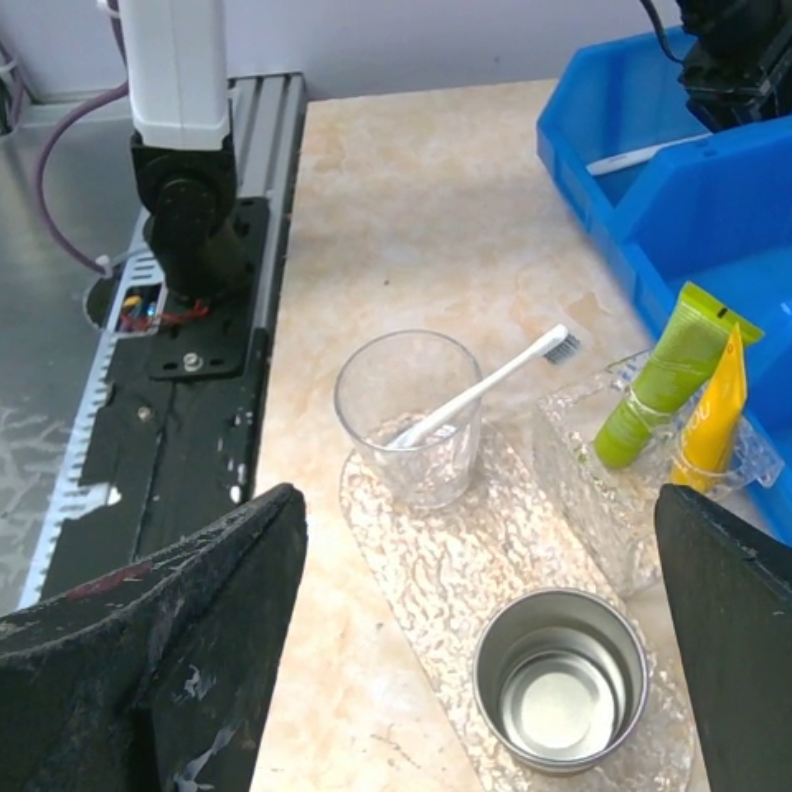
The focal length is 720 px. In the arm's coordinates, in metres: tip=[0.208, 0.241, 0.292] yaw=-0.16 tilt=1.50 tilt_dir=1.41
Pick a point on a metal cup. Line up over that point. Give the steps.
Metal cup: at (558, 652)
Spot straight below the gripper: (499, 729)
Error right in the image ≈ 0.028 m
Error up in the image ≈ 0.037 m
Image right, in the arm's axes = (cos(yaw), sin(yaw)) = (cos(-0.16), sin(-0.16)) = (0.987, -0.159)
Image up, in the arm's axes = (-sin(yaw), cos(yaw)) = (0.159, 0.987)
Move = error right × image right + error up × image up = 0.028 × (0.987, -0.159) + 0.037 × (0.159, 0.987) = (0.034, 0.032) m
Goal = tip + move = (0.208, 0.241) + (0.034, 0.032) = (0.242, 0.273) m
Length of the move = √(0.034² + 0.032²) = 0.047 m
Lined up before the move (within 0.02 m)? 0.047 ≥ 0.02, so no
